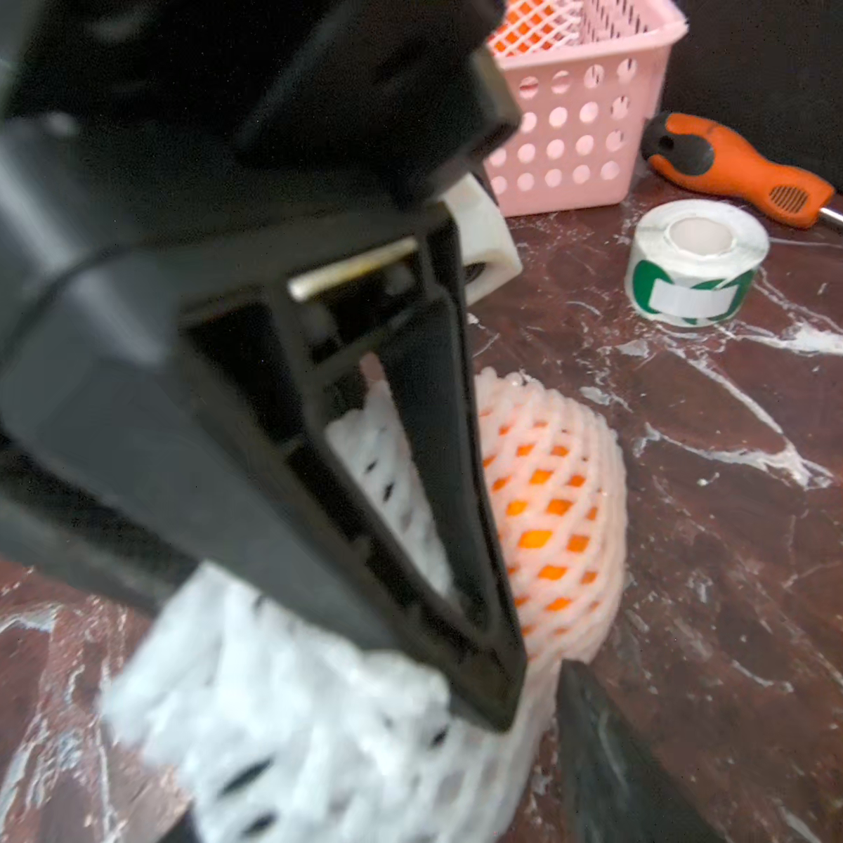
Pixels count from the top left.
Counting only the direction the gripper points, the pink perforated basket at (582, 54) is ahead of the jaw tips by 182mm.
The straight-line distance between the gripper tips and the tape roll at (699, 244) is 210mm.
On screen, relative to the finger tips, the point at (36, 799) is lower.
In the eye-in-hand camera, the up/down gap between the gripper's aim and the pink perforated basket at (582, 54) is 126mm up.
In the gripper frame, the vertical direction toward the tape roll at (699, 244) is up.
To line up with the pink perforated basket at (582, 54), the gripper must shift right.
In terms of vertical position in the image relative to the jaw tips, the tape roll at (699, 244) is further up.
